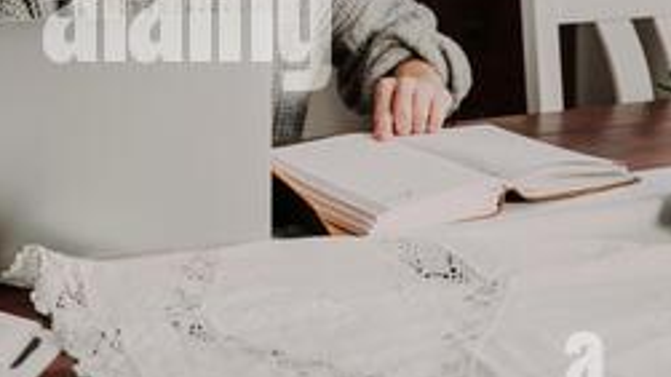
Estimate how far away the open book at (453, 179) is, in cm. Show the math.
Endpoints: (308, 204), (624, 165)
Physical size: about 26.2 cm
Size in the image = sqrt((624 - 308)^2 + (204 - 165)^2) = 318 px
Focal length: about 1340 px
Distance = focal length * physical size / size in the image = 1340 * 26.2 / 318 = 110.4 cm
